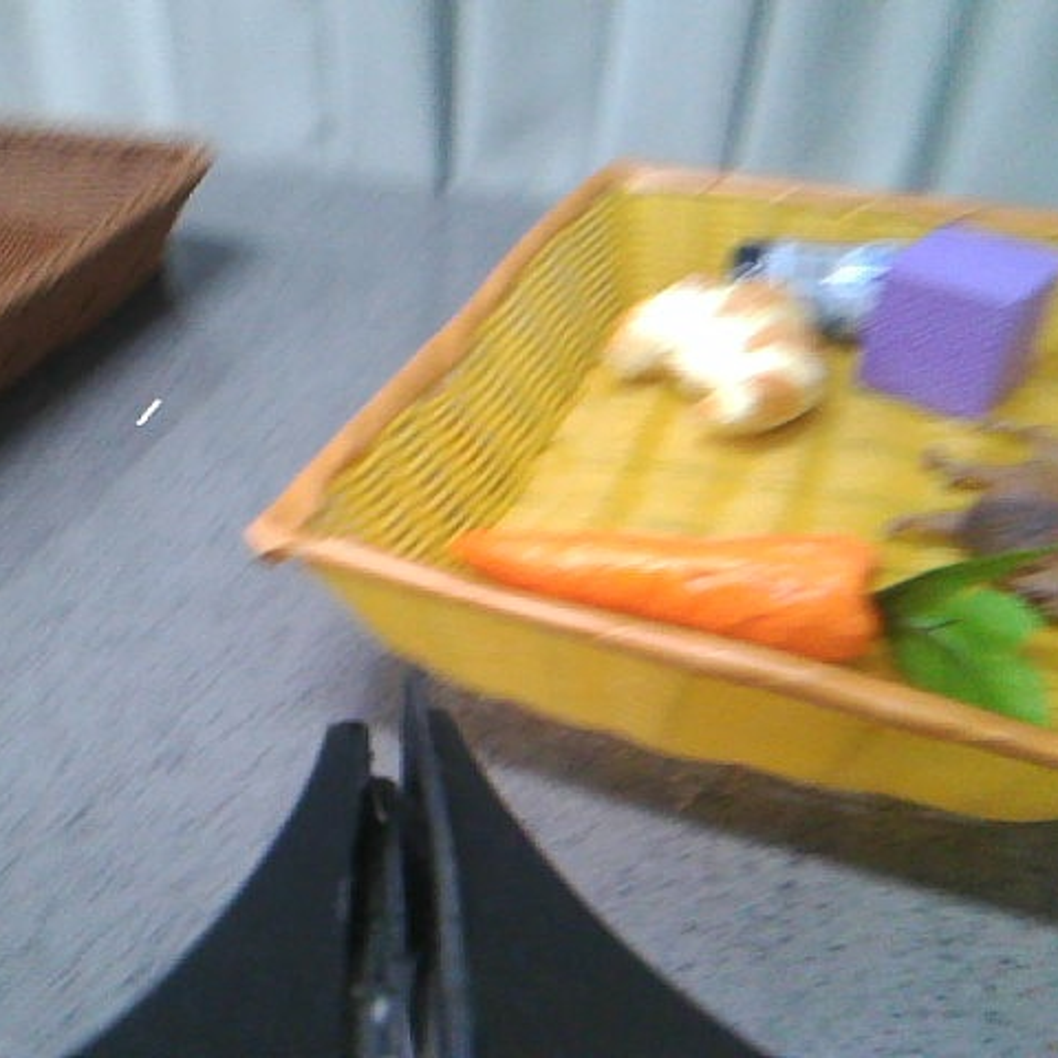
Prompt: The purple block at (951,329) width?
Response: 2.8 inches

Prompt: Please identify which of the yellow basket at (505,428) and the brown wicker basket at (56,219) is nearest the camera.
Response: the yellow basket

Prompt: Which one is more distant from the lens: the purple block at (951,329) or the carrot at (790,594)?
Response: the purple block

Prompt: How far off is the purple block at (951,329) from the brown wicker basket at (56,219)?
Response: 20.5 inches

